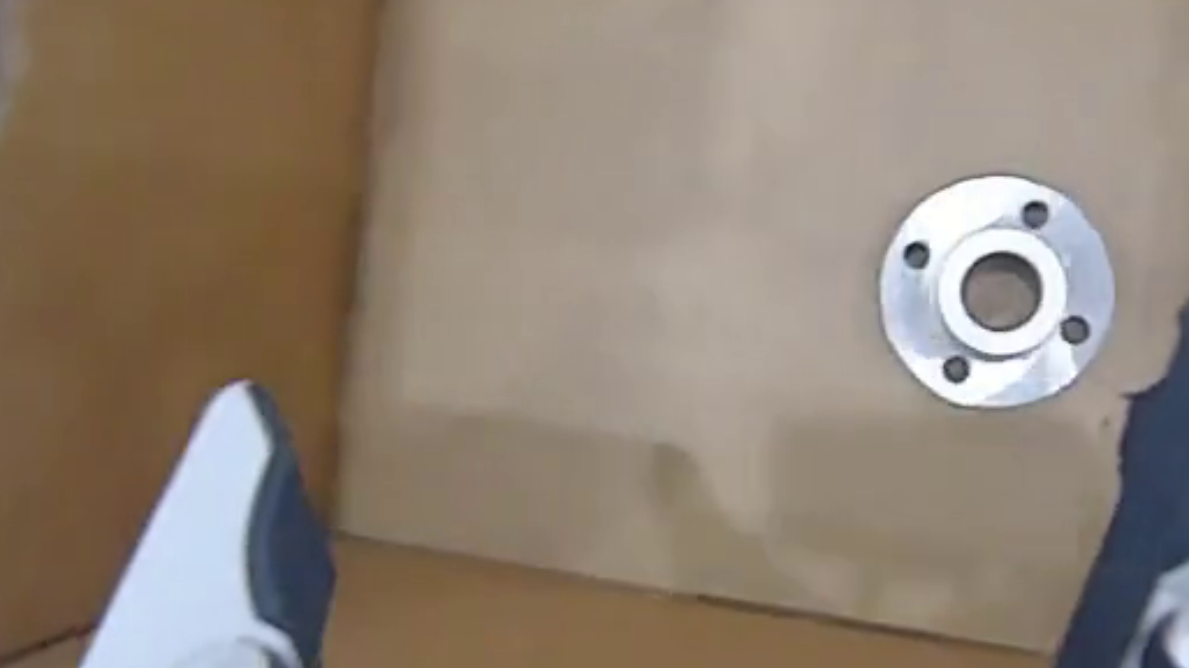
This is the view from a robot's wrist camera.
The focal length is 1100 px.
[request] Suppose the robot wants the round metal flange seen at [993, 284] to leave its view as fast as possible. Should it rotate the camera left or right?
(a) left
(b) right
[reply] a
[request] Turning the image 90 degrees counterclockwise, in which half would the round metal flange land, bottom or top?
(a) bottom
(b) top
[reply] b
